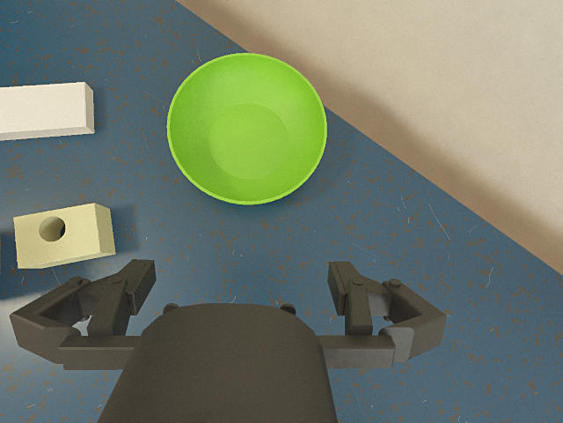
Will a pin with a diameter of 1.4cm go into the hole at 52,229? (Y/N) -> Y.
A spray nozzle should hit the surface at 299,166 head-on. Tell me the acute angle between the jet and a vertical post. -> 43°.
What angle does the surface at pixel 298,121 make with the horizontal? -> 37°.
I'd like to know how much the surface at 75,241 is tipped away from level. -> 0°.
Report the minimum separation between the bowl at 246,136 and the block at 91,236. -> 8.2cm.
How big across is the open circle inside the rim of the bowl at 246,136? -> 14.7cm.
